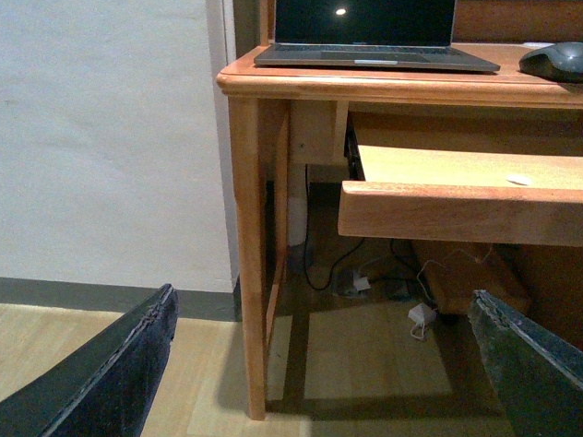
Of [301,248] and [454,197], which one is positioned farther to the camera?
[301,248]

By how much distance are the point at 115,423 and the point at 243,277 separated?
52.6 centimetres

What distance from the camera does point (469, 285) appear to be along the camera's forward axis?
1057mm

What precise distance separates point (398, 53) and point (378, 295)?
2.674 feet

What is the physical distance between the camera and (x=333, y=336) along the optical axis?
40.29 inches

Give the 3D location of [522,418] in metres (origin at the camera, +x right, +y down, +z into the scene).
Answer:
(0.052, 0.045, 0.081)

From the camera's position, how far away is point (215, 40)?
2.276 ft

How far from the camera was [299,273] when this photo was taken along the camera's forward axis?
3.994 feet

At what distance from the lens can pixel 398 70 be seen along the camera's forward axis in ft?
1.432

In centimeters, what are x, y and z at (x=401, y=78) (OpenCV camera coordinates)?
(12.2, -15.4, 40.8)

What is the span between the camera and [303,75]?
41.3 cm

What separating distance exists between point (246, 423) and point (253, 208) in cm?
54.7

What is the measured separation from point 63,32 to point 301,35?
44.5 cm

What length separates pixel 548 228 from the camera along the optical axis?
0.289 metres

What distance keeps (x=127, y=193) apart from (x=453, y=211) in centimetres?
75.7

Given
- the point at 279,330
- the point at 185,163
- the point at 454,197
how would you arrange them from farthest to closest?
1. the point at 279,330
2. the point at 185,163
3. the point at 454,197

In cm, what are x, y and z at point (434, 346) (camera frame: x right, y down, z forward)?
(39.2, 34.9, 99.7)

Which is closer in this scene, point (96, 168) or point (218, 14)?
point (218, 14)

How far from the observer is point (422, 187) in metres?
0.292

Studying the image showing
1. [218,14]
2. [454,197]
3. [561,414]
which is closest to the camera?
[561,414]

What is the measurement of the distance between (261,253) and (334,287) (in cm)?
65.6

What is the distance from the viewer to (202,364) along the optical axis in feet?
3.058

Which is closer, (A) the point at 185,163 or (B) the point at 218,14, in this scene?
(B) the point at 218,14
